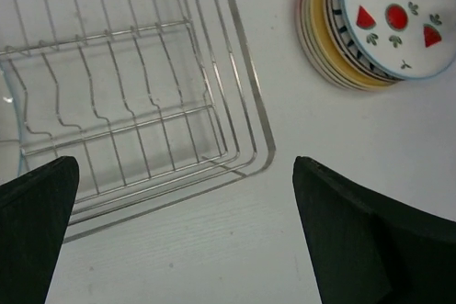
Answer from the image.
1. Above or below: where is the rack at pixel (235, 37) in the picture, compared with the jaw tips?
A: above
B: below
A
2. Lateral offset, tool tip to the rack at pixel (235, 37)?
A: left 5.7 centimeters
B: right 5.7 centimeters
B
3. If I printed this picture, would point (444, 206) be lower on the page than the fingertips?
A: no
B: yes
B
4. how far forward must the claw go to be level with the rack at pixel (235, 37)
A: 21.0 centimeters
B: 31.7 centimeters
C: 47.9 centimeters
B
